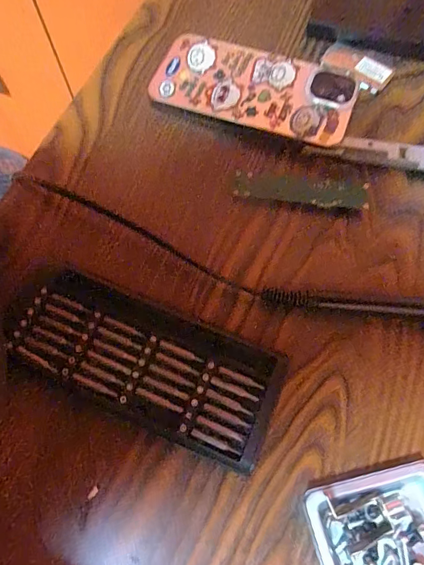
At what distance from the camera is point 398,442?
8.22 inches

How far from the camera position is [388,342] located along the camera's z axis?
0.226 m

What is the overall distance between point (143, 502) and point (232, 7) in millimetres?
353

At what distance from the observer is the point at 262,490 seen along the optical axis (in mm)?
201

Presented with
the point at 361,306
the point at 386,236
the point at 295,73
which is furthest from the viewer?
the point at 295,73

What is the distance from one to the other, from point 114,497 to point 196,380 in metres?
0.072

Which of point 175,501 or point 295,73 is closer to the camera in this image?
point 175,501

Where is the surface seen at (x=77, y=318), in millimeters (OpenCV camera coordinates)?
(-76, 21, 221)

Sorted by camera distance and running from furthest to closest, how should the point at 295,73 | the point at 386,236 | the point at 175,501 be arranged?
the point at 295,73 → the point at 386,236 → the point at 175,501

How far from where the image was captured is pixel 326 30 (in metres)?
0.295

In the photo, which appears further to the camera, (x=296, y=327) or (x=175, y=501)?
(x=296, y=327)

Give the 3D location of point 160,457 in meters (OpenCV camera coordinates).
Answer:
(-0.027, 0.092, 0.205)

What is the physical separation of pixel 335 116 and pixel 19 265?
22.5cm

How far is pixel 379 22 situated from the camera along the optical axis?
11.31 inches

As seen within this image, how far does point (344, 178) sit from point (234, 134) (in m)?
0.079

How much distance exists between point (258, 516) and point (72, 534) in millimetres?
93

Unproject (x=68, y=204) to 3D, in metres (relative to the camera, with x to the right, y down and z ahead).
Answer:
(-0.091, -0.050, 0.248)

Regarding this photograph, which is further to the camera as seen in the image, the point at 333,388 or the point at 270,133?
the point at 270,133

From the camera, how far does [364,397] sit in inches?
8.53

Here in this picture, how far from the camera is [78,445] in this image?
0.673 ft

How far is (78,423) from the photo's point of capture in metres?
0.207

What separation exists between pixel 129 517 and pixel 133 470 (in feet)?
0.071

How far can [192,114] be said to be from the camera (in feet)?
0.899
